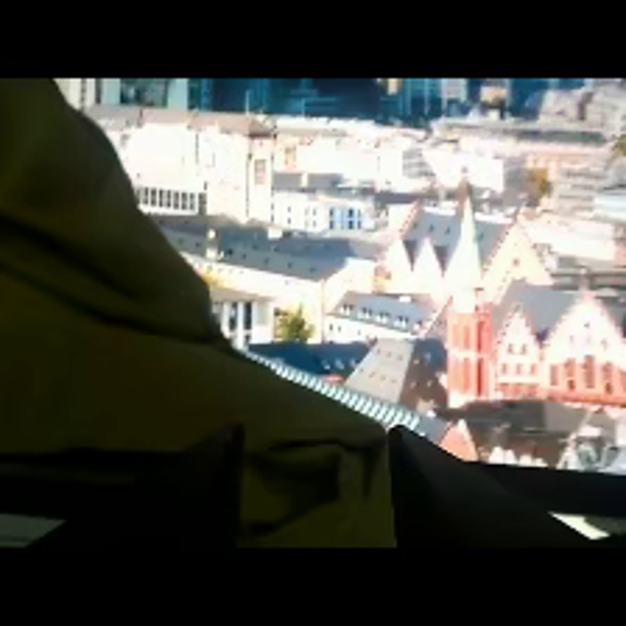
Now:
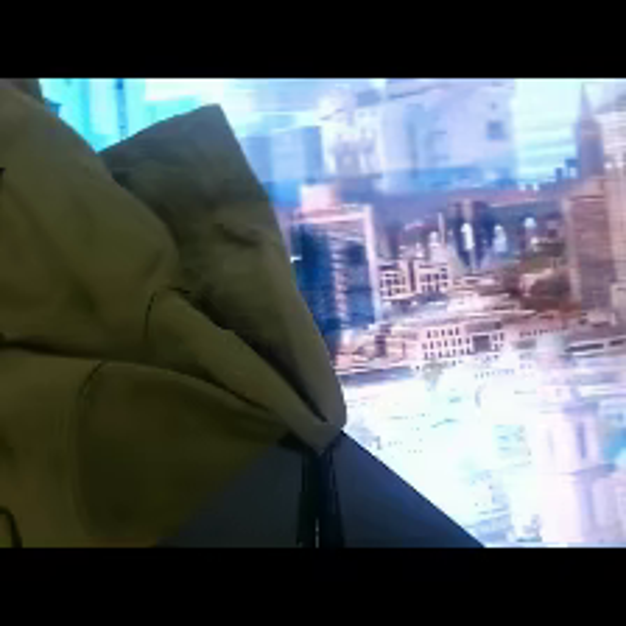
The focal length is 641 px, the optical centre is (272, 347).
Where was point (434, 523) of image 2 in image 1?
on the gripper
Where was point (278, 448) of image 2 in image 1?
on the gripper
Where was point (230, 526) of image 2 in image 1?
on the gripper
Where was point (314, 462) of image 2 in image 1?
on the gripper
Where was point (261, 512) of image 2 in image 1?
on the gripper
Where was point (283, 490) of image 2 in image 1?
on the gripper
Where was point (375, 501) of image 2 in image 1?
on the gripper
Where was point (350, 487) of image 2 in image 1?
on the gripper
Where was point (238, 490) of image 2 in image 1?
on the gripper
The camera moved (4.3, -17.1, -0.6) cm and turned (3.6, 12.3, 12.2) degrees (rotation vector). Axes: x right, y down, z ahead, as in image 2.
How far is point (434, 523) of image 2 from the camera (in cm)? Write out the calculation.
Same point in image 1: it moves with the camera, so can't triangulate
Depth by eye: about 11.0 cm
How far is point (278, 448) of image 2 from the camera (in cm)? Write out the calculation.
Same point in image 1: it moves with the camera, so can't triangulate
Depth by eye: about 14.6 cm
